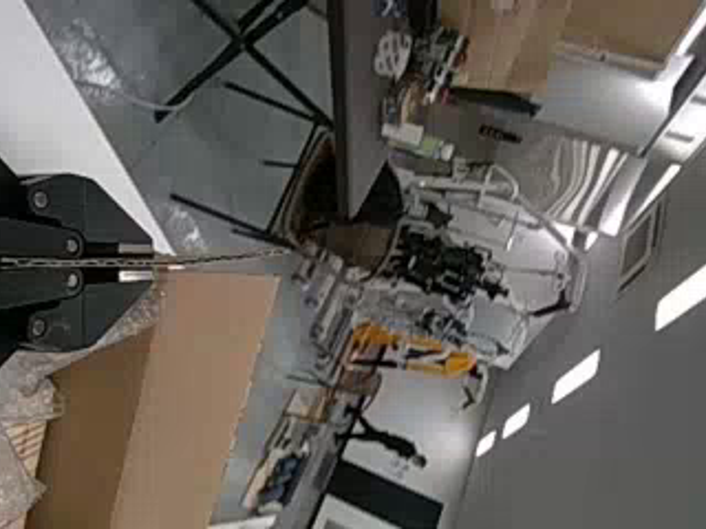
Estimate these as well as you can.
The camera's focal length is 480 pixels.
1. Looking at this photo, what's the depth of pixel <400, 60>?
It's about 103 centimeters away.
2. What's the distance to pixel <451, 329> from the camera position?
405 centimeters, roughly.
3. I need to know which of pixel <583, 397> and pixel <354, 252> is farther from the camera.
Pixel <583, 397>, I'd say.
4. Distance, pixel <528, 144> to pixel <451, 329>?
My estimate is 183 centimeters.
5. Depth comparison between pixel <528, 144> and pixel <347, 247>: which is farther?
I'd go with pixel <528, 144>.
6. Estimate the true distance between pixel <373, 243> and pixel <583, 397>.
About 424 centimeters.
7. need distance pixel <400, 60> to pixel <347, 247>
Roughly 114 centimeters in a straight line.
